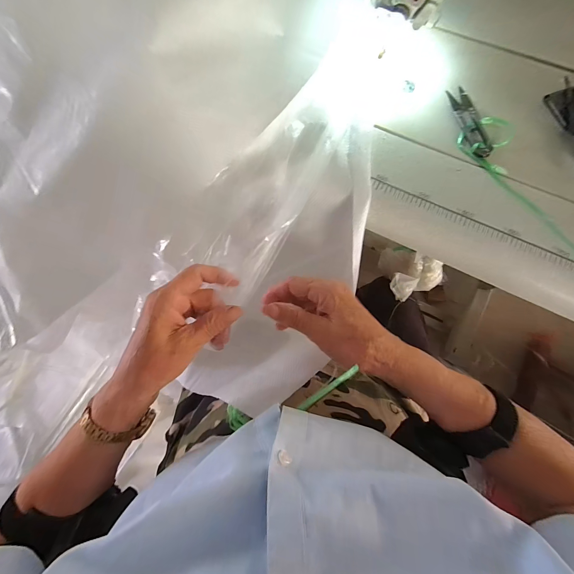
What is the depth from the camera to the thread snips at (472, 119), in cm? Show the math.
Edges: (457, 88), (489, 156)
True size across the view ≈ 8.8 cm
Apparent size = √((489 - 457)² + (156 - 88)²) = 75 px
Focal length ≈ 290 px
Depth = focal length · true size / apparent size = 290 · 8.8 / 75 = 34.0 cm
